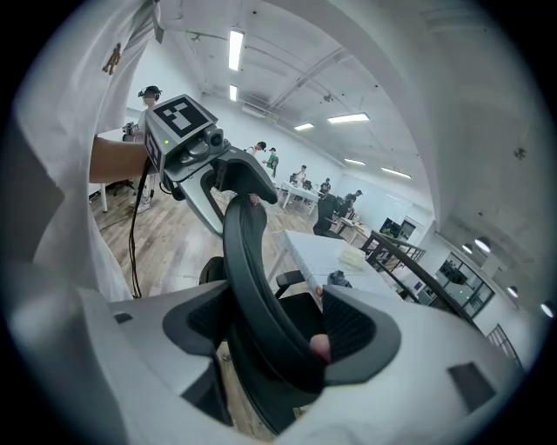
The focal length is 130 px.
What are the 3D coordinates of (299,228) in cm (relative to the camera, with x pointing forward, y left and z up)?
(318.9, -51.9, -21.7)

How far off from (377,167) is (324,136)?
2845 mm

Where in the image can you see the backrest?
(249, 262)

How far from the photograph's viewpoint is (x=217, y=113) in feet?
13.136

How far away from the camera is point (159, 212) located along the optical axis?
155.7 centimetres

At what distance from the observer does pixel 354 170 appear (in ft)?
18.243

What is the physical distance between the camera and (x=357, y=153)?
5.439m

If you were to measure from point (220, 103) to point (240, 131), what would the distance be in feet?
4.784

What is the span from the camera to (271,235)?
2.363 meters

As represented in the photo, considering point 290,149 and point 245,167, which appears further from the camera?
point 290,149

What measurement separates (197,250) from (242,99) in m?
5.329

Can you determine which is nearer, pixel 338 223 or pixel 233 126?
pixel 338 223

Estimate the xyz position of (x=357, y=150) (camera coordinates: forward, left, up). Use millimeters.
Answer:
(5303, -3757, 3293)

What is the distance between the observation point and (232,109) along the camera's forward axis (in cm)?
408.6

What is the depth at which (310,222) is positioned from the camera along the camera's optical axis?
12.868 ft

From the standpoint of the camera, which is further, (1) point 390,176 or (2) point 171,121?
(1) point 390,176

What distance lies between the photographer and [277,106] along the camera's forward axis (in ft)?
12.997

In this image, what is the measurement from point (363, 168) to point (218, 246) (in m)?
6.590
